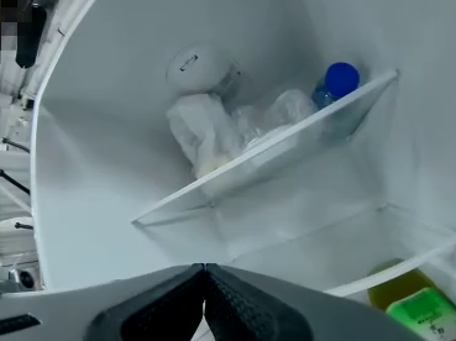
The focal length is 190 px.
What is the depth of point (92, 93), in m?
0.28
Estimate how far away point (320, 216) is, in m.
0.39
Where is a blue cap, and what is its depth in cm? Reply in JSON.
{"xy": [342, 78], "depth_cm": 18.1}
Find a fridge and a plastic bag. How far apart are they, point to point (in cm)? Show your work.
Fridge: pixel (350, 199), depth ≈ 35.5 cm
Plastic bag: pixel (204, 131), depth ≈ 34.1 cm
Difference across the image ≈ 35.2 cm
Depth difference = 35.5 − 34.1 = 1.4 cm
Total distance = √(difference across the image² + depth difference²) = √(35.2² + 1.4²) = 35.2 cm
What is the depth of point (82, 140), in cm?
29.0
